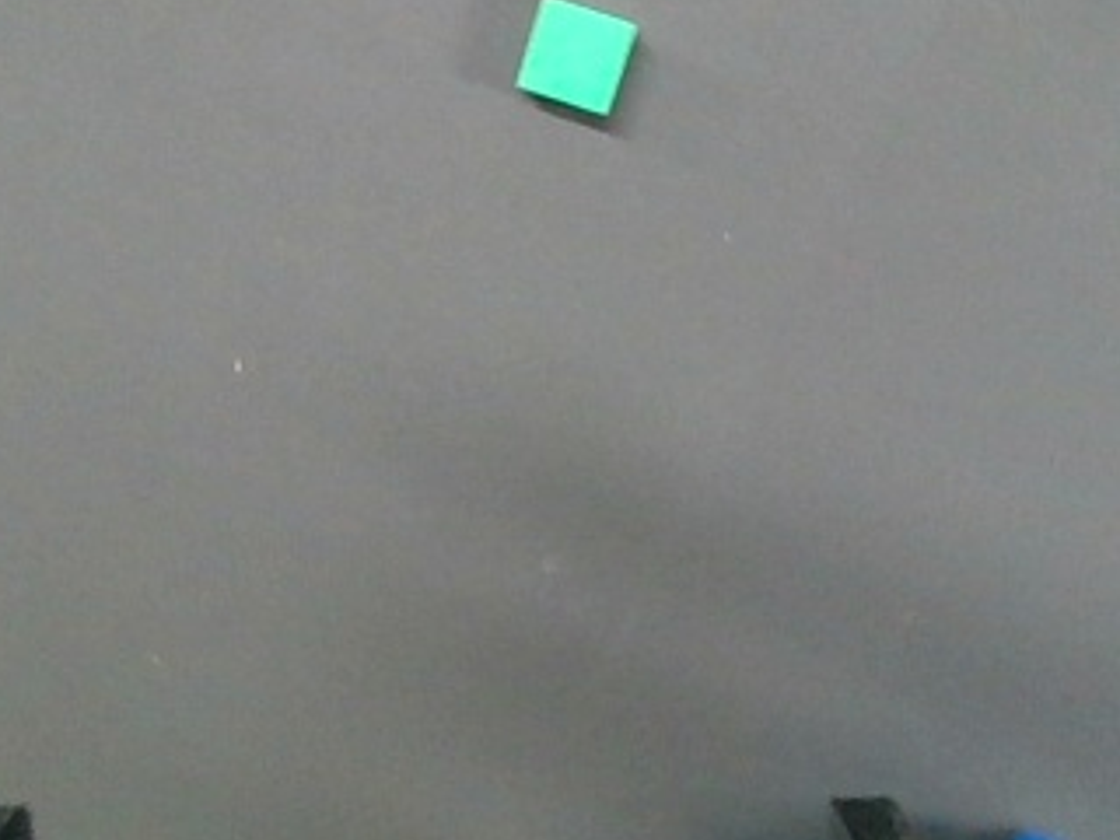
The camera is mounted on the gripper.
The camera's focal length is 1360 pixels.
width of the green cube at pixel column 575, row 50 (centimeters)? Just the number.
3.7
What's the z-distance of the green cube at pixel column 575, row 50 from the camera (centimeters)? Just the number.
51.1
